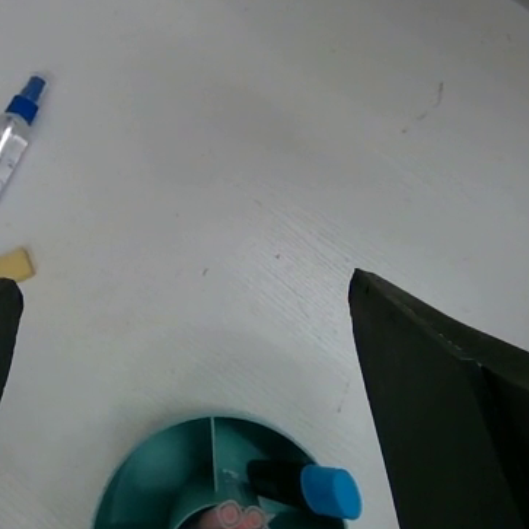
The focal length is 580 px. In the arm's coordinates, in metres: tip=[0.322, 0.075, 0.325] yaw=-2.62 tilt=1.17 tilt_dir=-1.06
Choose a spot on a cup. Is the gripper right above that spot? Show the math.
Cup: at (136, 502)
Where the gripper would land: (186, 355)
Offset right in the picture ≈ -0.034 m
Offset up in the picture ≈ -0.099 m
Picture right, in the arm's axes = (cos(yaw), sin(yaw)) = (cos(-2.62), sin(-2.62)) = (-0.867, -0.498)
Picture up, in the arm's axes = (-sin(yaw), cos(yaw)) = (0.498, -0.867)
Move = offset right × picture right + offset up × picture up = -0.034 × (-0.867, -0.498) + (-0.099) × (0.498, -0.867) = (-0.020, 0.103) m
Goal = tip + move = (0.322, 0.075) + (-0.020, 0.103) = (0.302, 0.178) m
Length of the move = √((-0.020)² + 0.103²) = 0.105 m
Lined up (within 0.02 m)? 0.105 ≥ 0.02, so no
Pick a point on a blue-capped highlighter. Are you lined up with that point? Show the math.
Blue-capped highlighter: at (325, 491)
Where the gripper would land: (186, 355)
Offset right in the picture ≈ 0.075 m
Offset up in the picture ≈ -0.079 m
Picture right, in the arm's axes = (cos(yaw), sin(yaw)) = (cos(-2.62), sin(-2.62)) = (-0.867, -0.498)
Picture up, in the arm's axes = (-sin(yaw), cos(yaw)) = (0.498, -0.867)
Move = offset right × picture right + offset up × picture up = 0.075 × (-0.867, -0.498) + (-0.079) × (0.498, -0.867) = (-0.104, 0.031) m
Goal = tip + move = (0.322, 0.075) + (-0.104, 0.031) = (0.218, 0.106) m
Length of the move = √((-0.104)² + 0.031²) = 0.109 m
Lined up (within 0.02 m)? 0.109 ≥ 0.02, so no
